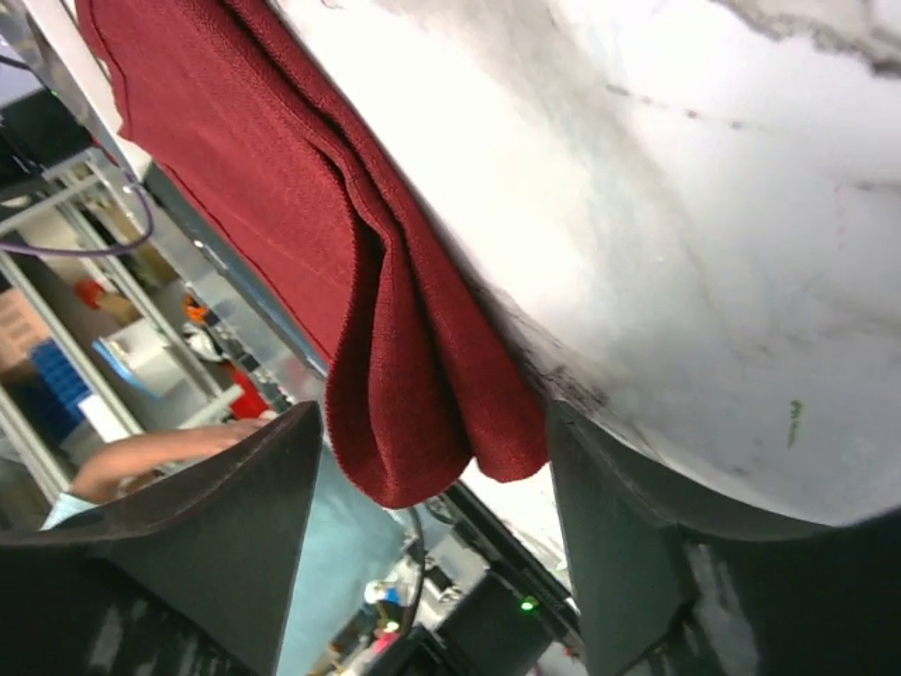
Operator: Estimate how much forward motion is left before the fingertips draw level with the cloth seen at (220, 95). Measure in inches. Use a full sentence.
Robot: The approach depth from the fingertips to the cloth seen at (220, 95) is about 4.3 inches.
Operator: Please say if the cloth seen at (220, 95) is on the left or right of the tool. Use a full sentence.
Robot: From the hand's current position, the cloth seen at (220, 95) is to the left.
